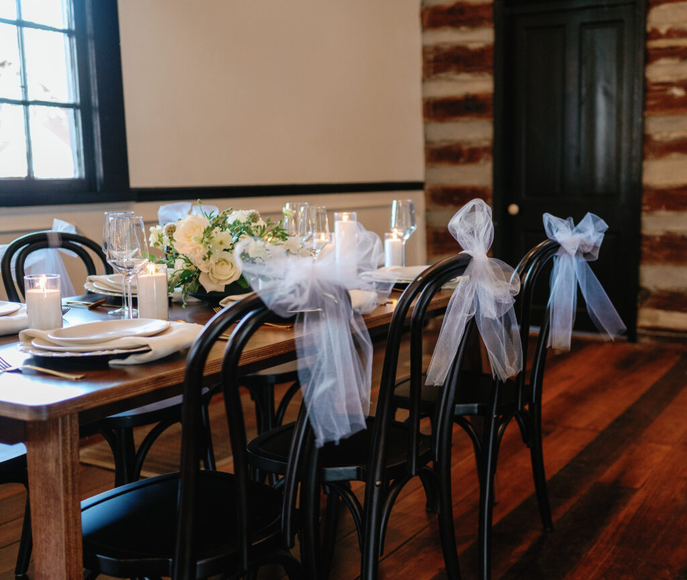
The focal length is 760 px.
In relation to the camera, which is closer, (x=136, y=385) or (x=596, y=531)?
(x=136, y=385)

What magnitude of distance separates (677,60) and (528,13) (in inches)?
39.4

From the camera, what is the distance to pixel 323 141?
468cm

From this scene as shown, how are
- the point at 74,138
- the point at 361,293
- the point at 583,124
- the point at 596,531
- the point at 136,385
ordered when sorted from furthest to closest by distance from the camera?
1. the point at 583,124
2. the point at 74,138
3. the point at 596,531
4. the point at 361,293
5. the point at 136,385

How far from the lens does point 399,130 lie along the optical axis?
5.26 metres

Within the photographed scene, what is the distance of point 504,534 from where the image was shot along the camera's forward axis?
7.55 ft

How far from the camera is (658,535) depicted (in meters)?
2.25

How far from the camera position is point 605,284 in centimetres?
502

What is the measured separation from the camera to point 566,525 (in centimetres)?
234

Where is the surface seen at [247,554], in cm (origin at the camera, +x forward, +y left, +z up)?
(127, 16, -44)

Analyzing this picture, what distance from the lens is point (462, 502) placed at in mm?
2529

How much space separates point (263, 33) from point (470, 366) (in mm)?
2461

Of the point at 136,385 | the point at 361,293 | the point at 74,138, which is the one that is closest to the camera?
the point at 136,385

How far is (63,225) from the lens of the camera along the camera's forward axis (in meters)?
2.90

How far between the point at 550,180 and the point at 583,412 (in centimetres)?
211

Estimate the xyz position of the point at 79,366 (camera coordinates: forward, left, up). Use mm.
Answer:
(1367, 473, -137)

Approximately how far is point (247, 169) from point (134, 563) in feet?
10.2

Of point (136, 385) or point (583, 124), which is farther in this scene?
point (583, 124)

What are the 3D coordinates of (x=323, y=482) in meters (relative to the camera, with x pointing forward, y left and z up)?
(1.64, 0.04, -0.41)

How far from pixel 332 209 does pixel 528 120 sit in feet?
4.99

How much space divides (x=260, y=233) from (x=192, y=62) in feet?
7.14

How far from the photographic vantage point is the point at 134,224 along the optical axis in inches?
69.1

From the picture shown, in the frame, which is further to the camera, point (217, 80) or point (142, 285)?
point (217, 80)
